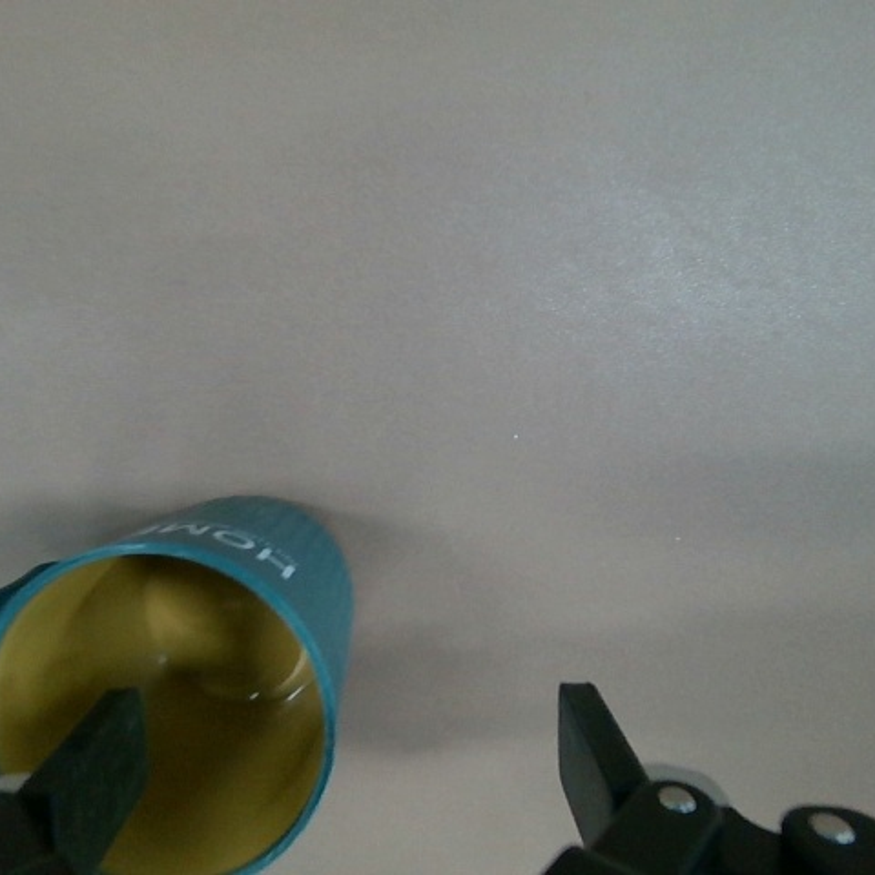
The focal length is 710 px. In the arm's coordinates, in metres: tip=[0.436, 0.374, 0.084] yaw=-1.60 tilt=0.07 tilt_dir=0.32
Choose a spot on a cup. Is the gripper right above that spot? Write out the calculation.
Cup: at (217, 609)
Spot straight below the gripper: (369, 608)
Offset right in the picture ≈ -0.049 m
Offset up in the picture ≈ 0.002 m
Picture right, in the arm's axes = (cos(yaw), sin(yaw)) = (cos(-1.60), sin(-1.60)) = (-0.029, -1.000)
Picture up, in the arm's axes = (-sin(yaw), cos(yaw)) = (1.000, -0.029)
Move = offset right × picture right + offset up × picture up = -0.049 × (-0.029, -1.000) + 0.002 × (1.000, -0.029) = (0.003, 0.049) m
New position = tip + move = (0.436, 0.374) + (0.003, 0.049) = (0.439, 0.423) m
Length of the move = √(0.003² + 0.049²) = 0.049 m
Lined up (within 0.02 m)? 0.049 ≥ 0.02, so no
